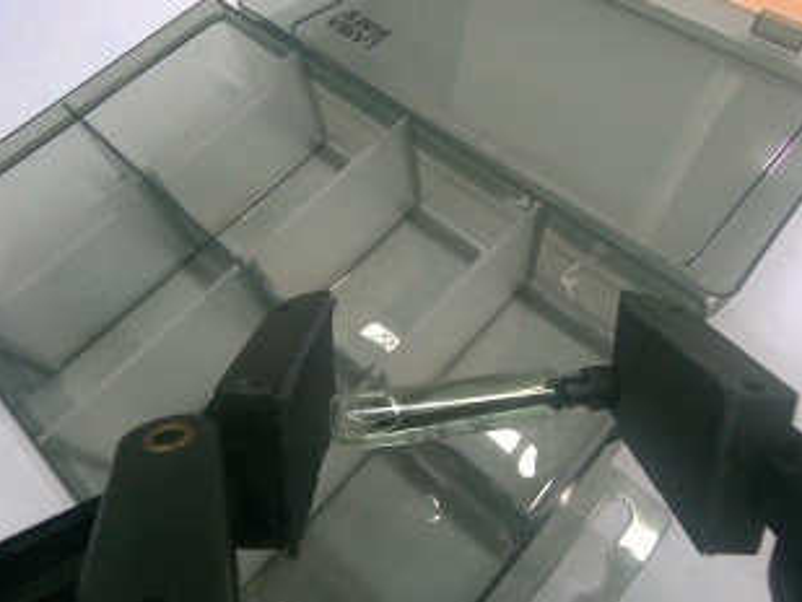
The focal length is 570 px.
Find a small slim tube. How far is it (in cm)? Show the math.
Pixel: (413, 413)
Opposite edges: (334, 424), (555, 395)
Size in the image = sqrt((555 - 334)**2 + (424 - 395)**2) = 223 px
Physical size ~ 3.3 cm
Depth = focal length * physical size / size in the image = 570 * 3.3 / 223 = 8.4 cm
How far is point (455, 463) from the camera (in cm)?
15.9
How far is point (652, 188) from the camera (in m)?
0.193
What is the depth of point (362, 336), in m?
0.180
